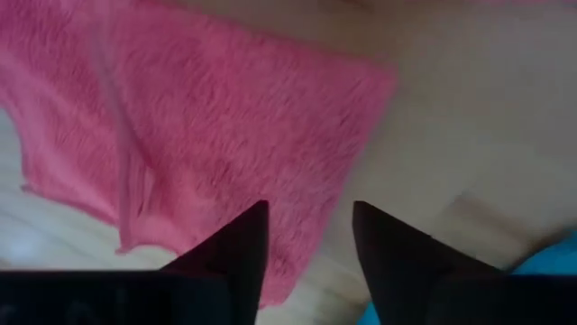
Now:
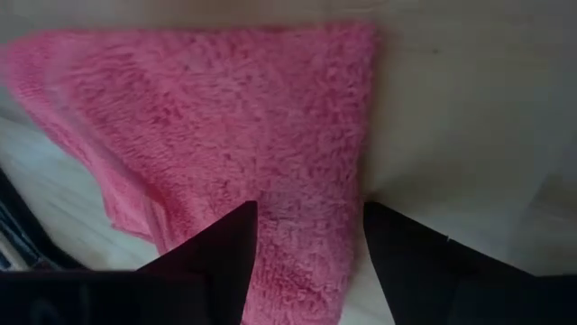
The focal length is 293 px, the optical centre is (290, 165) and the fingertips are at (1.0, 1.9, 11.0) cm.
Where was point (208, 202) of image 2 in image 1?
[202, 178]
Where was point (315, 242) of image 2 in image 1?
[304, 221]
